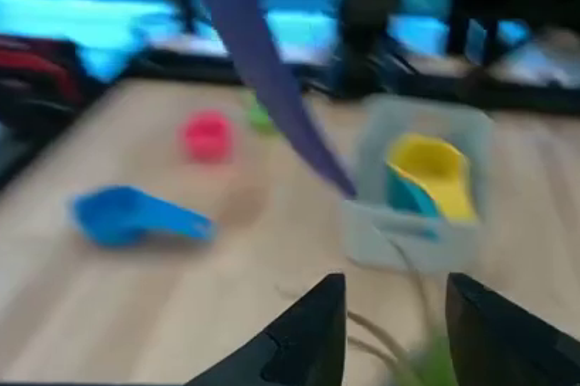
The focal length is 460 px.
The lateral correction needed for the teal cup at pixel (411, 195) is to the right.
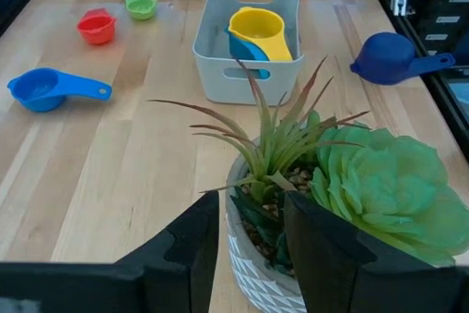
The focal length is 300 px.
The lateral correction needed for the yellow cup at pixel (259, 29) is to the right.
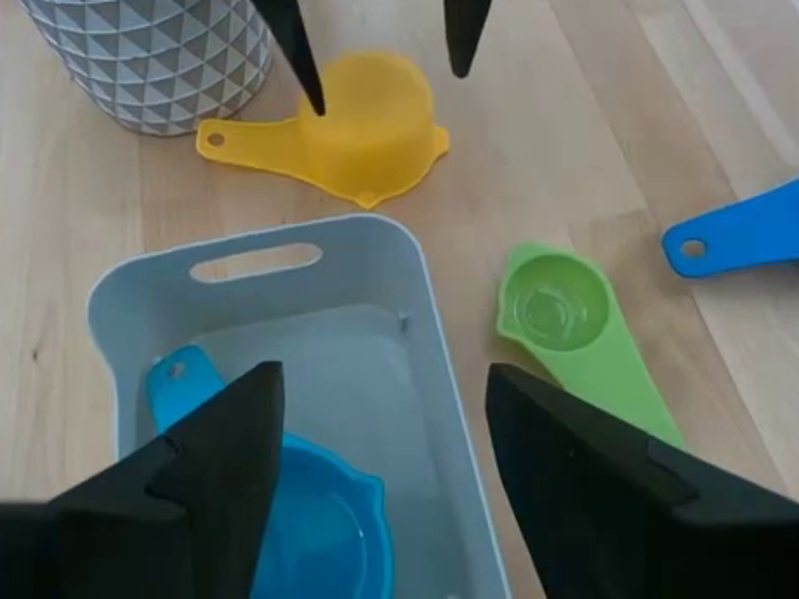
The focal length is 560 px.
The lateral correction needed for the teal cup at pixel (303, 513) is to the left.
